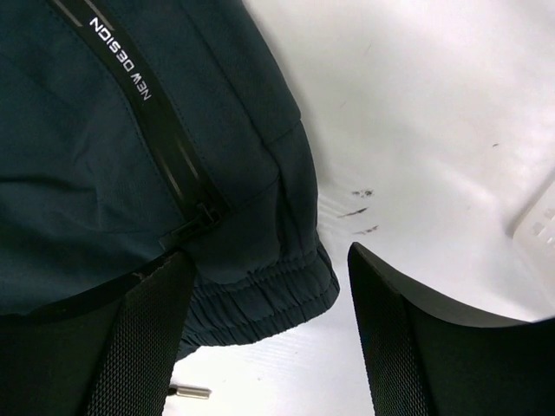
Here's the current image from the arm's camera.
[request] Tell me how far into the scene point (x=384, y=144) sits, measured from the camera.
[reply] 167 mm.
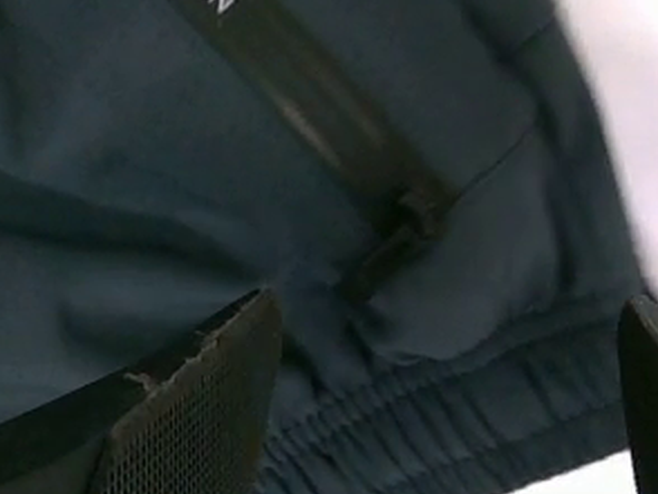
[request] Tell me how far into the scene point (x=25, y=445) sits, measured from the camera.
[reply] 92 mm.
